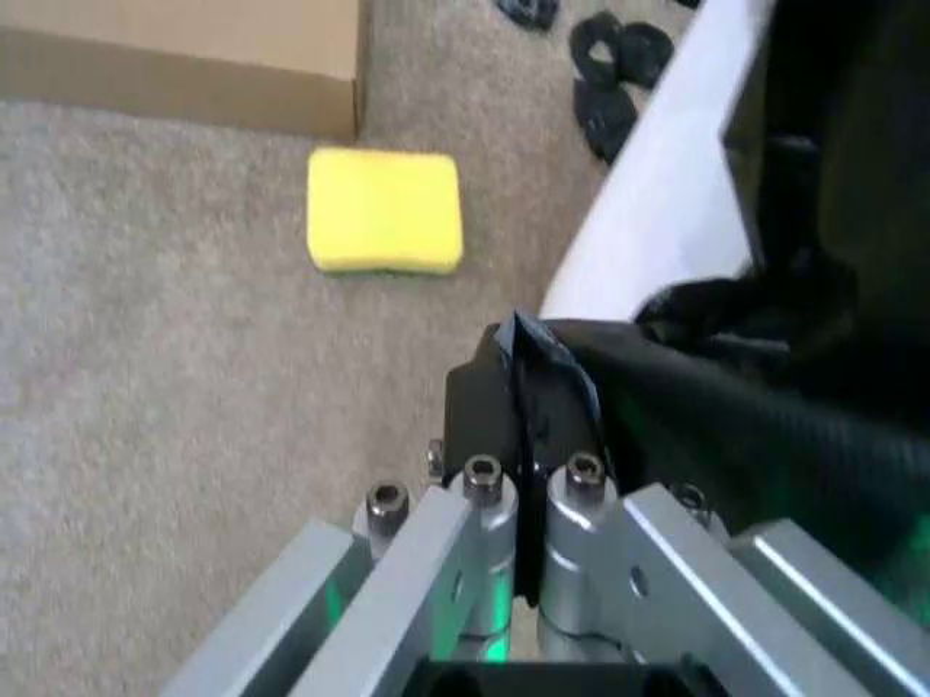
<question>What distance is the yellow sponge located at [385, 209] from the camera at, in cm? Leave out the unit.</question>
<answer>34.9</answer>
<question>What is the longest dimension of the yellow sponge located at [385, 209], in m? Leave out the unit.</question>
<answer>0.113</answer>
